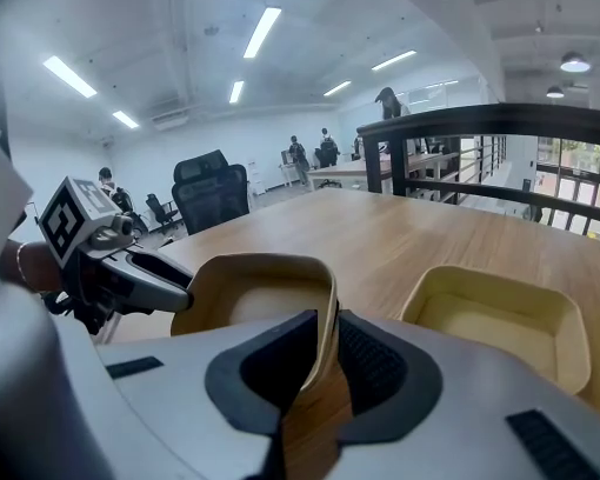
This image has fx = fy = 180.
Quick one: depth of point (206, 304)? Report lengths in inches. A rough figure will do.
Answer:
8 inches
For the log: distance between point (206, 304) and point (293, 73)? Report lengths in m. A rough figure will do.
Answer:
5.50 meters
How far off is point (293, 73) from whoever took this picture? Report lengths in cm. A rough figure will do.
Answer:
354 centimeters
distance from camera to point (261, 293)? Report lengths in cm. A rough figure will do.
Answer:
18 centimeters
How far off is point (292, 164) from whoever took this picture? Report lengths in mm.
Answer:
5187 millimeters
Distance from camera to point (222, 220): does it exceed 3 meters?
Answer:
no
